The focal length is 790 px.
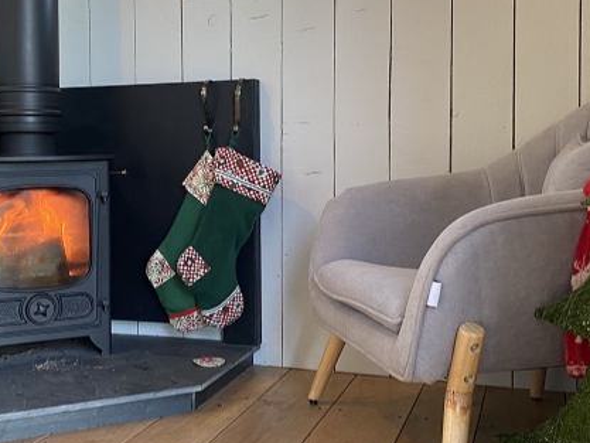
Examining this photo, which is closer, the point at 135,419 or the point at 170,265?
the point at 135,419

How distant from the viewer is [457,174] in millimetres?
2208

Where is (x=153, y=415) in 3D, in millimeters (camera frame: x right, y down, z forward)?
(-373, 509, 2071)

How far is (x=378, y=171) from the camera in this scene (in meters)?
2.50

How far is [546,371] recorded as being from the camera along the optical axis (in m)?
2.39

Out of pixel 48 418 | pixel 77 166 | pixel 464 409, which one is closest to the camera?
pixel 464 409

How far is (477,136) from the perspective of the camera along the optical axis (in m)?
2.41

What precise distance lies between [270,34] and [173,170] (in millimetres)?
559

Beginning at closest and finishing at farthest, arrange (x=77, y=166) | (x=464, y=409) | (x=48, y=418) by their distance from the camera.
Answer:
(x=464, y=409), (x=48, y=418), (x=77, y=166)

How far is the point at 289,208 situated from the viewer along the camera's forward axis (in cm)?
260

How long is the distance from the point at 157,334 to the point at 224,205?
0.57 metres

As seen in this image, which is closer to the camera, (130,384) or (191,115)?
(130,384)

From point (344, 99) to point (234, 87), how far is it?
361mm

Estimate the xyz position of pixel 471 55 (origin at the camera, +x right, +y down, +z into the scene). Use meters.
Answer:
(0.53, -0.50, 2.40)

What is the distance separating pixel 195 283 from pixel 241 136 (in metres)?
0.50

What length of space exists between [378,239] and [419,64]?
664mm

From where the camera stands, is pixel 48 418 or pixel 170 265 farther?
pixel 170 265

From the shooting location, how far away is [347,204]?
207cm

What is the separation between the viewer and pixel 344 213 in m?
2.06

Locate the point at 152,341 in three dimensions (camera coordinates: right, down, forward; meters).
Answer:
(-0.48, 0.40, 2.62)

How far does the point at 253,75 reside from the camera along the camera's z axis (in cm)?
261

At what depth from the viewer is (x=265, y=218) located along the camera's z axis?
263cm

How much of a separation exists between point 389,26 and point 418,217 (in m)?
0.69
